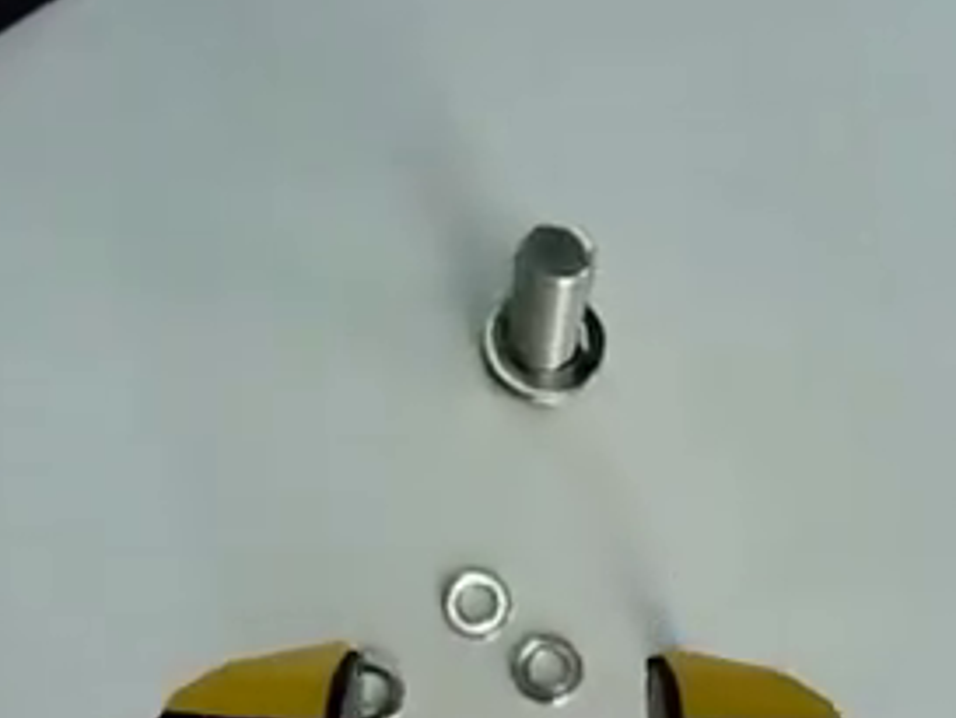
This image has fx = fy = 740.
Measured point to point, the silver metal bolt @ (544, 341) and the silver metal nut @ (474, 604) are 7.7 cm apart.
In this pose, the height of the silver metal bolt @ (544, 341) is 6.8 cm.
